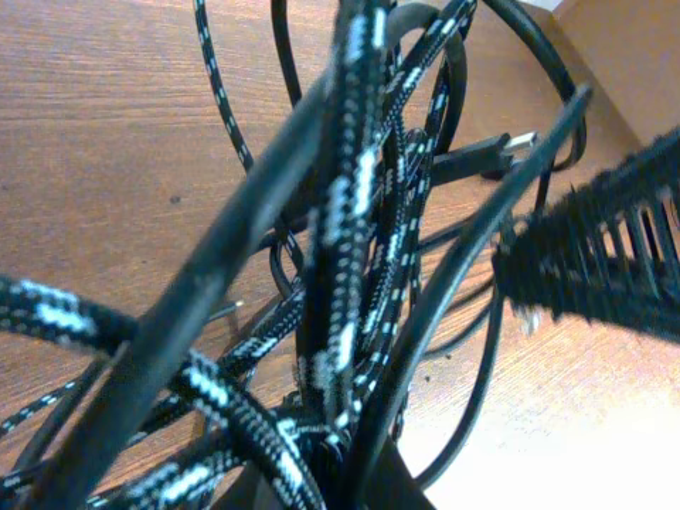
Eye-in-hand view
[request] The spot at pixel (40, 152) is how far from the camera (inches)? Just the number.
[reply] 9.3
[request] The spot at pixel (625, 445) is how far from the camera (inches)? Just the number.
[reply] 15.5
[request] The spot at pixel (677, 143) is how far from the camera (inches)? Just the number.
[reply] 4.2
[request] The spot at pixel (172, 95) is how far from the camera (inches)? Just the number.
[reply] 11.8
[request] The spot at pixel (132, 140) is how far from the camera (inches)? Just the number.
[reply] 10.6
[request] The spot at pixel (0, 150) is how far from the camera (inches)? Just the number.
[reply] 8.9
